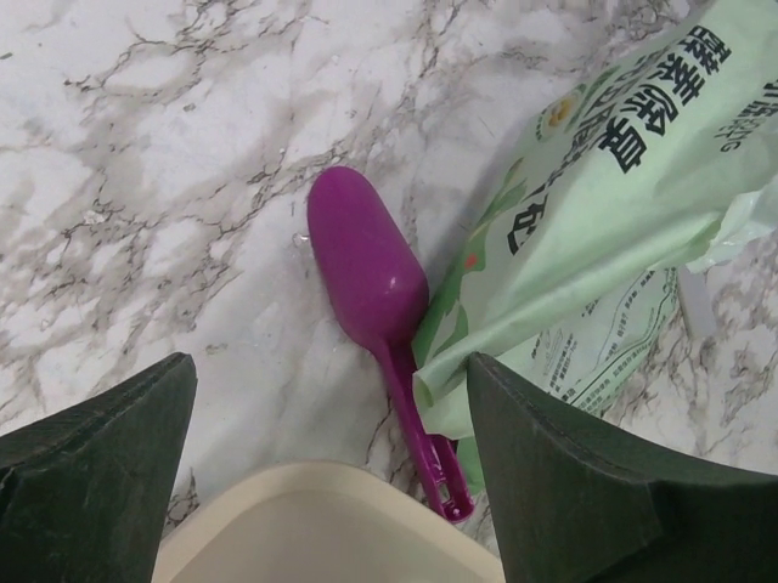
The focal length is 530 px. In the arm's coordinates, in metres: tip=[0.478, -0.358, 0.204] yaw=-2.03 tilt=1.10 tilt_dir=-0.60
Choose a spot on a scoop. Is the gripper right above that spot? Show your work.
Scoop: pixel (373, 276)
Spot straight below the gripper: (260, 389)
Error right in the picture ≈ 0.060 m
Error up in the picture ≈ 0.065 m
Picture right, in the arm's axes = (cos(yaw), sin(yaw)) = (cos(-2.03), sin(-2.03)) = (-0.443, -0.896)
Picture up, in the arm's axes = (-sin(yaw), cos(yaw)) = (0.896, -0.443)
Move = error right × picture right + error up × picture up = 0.060 × (-0.443, -0.896) + 0.065 × (0.896, -0.443) = (0.032, -0.083) m
Target = tip + move = (0.478, -0.358) + (0.032, -0.083) = (0.510, -0.441) m
Distance to move = √(0.032² + (-0.083)²) = 0.089 m
Lined up (within 0.02 m)? 0.089 ≥ 0.02, so no
